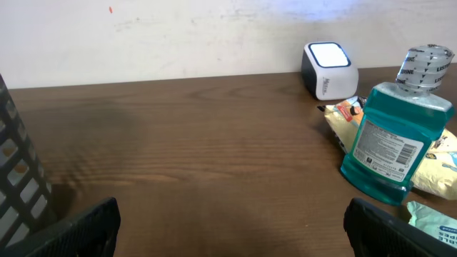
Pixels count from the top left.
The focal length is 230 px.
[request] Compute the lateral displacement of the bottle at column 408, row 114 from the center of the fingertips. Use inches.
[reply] right 6.8
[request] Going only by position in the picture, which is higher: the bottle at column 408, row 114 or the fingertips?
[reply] the bottle at column 408, row 114
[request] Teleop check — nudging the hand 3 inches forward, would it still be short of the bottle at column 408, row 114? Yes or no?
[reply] yes
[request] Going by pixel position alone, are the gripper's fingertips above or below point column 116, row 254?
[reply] above
